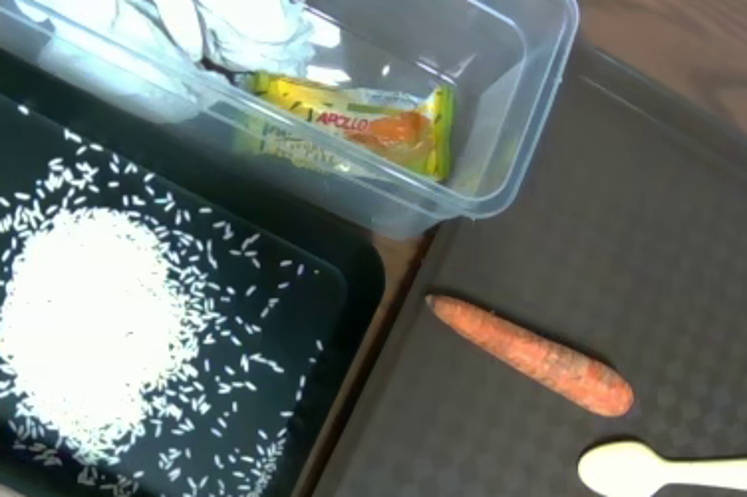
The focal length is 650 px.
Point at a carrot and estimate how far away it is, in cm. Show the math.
Position in the image: (551, 364)
Edge pixels: (428, 303), (631, 404)
Span in the image = sqrt((631 - 428)^2 + (404 - 303)^2) = 227 px
Actual span ≈ 13.8 cm
Depth = focal length * actual span / span in the image = 650 * 13.8 / 227 = 39.5 cm
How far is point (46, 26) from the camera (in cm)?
28.4
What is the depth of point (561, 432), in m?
0.382
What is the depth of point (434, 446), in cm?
36.9
